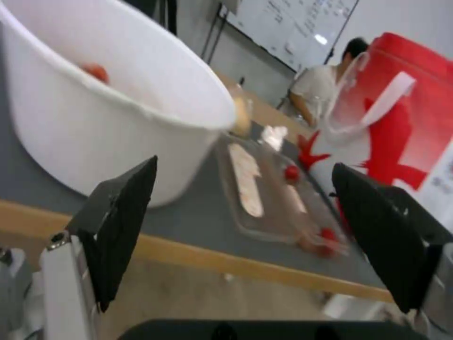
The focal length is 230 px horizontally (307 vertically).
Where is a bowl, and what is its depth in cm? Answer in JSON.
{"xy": [108, 104], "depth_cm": 16.8}
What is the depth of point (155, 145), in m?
0.195
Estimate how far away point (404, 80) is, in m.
0.375
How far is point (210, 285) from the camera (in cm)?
125.3
